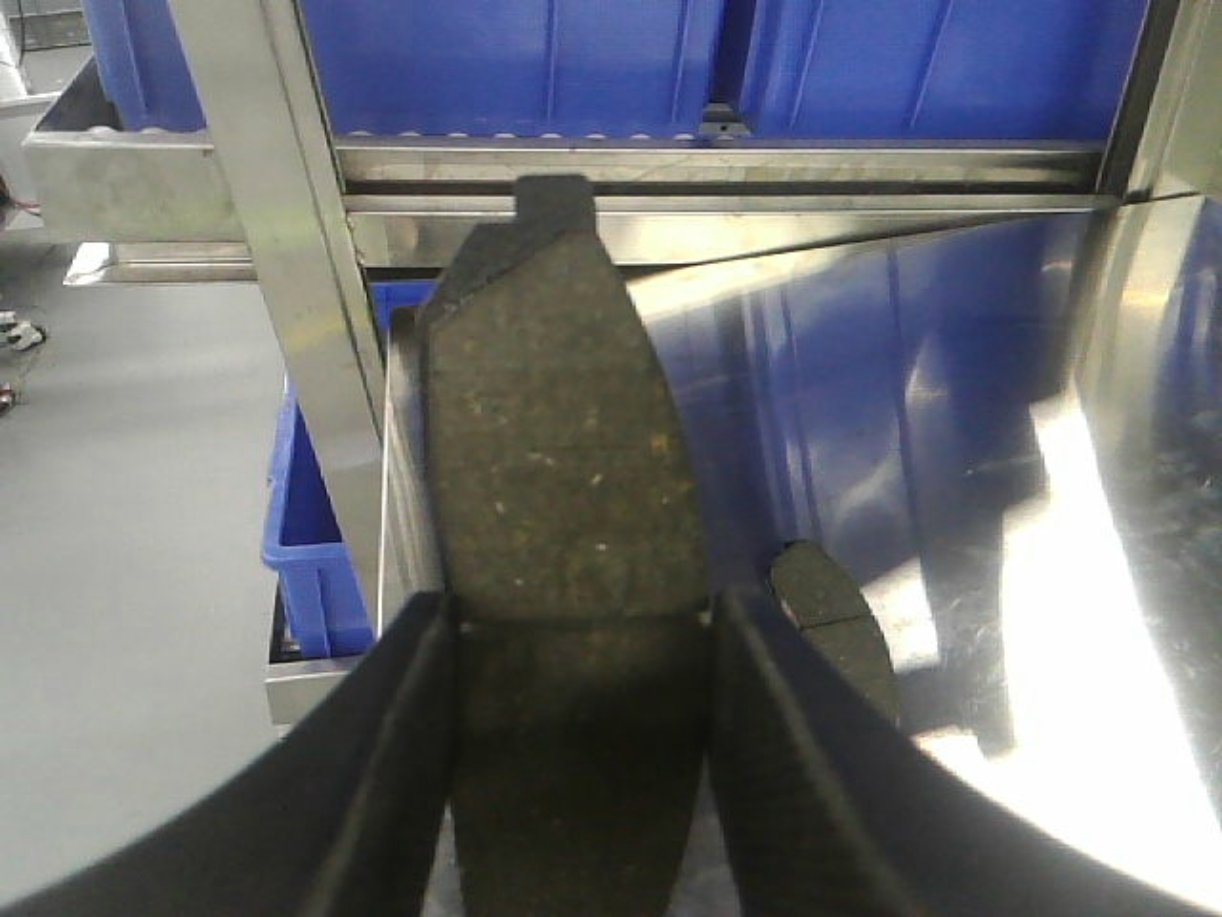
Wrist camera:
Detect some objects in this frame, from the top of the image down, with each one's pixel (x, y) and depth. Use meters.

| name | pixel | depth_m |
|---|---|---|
| blue plastic bin | [142, 63] | 0.647 |
| blue plastic bin | [526, 67] | 0.713 |
| blue plastic bin | [839, 69] | 0.709 |
| blue plastic bin | [325, 608] | 0.906 |

